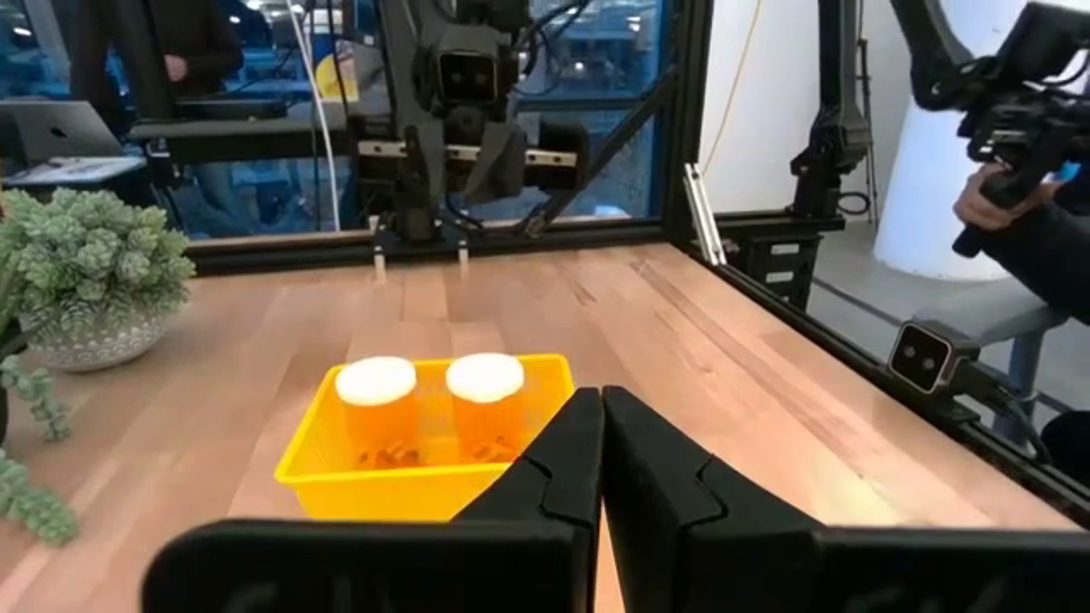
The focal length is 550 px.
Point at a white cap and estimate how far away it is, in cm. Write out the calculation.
Pixel: (486, 375)
Endpoints: (447, 378), (523, 378)
Apparent size = 523 − 447 = 76 px
Physical size ≈ 4.5 cm
Distance = focal length × physical size ÷ apparent size = 550 × 4.5 ÷ 76 = 32.6 cm
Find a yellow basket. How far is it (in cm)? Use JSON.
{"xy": [343, 492], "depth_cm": 25.9}
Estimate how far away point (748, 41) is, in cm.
254.1
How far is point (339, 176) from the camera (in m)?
1.046
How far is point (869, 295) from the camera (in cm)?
237.4
